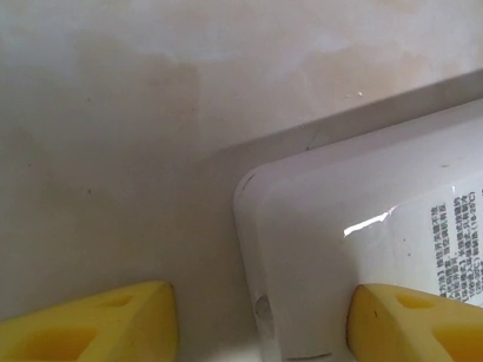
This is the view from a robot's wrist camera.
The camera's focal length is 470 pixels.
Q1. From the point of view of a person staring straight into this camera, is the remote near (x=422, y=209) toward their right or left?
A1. left

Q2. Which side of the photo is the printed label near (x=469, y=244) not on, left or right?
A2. left

